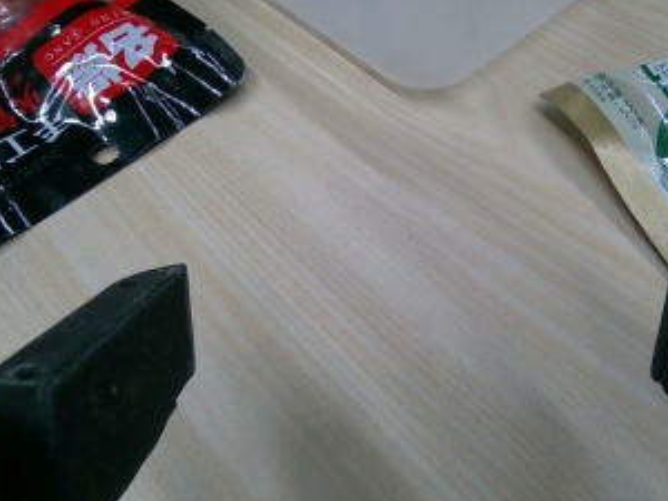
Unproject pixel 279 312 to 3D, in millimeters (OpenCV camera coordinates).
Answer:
(-15, 17, 136)

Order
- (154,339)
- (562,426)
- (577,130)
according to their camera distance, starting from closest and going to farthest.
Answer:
(154,339), (562,426), (577,130)

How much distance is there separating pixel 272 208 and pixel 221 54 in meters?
0.067

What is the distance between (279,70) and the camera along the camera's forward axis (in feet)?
0.612

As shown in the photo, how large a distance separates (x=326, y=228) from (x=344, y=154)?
3.0 cm

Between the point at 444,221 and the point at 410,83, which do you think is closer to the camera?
the point at 444,221

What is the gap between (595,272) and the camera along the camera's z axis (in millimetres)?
133

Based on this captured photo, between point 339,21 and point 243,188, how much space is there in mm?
82

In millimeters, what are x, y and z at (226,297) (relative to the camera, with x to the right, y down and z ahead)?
(-30, 13, 140)

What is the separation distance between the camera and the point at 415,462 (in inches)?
4.45

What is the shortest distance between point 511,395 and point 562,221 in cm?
5.7

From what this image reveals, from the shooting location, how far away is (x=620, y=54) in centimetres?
17.9

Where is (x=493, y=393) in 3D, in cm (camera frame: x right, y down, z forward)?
(4.0, 3.6, 11.9)

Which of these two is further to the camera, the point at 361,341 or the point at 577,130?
the point at 577,130

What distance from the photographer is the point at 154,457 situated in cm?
11.9

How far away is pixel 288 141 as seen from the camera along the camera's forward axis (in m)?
0.167

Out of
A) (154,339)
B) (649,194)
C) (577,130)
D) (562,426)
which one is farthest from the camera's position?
(577,130)

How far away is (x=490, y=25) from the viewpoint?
0.186 m

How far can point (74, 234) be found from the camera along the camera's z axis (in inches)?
6.09

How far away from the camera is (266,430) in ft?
0.394

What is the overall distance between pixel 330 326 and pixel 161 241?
0.194 feet

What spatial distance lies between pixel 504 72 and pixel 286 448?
0.493ft

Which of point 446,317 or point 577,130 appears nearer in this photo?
point 446,317
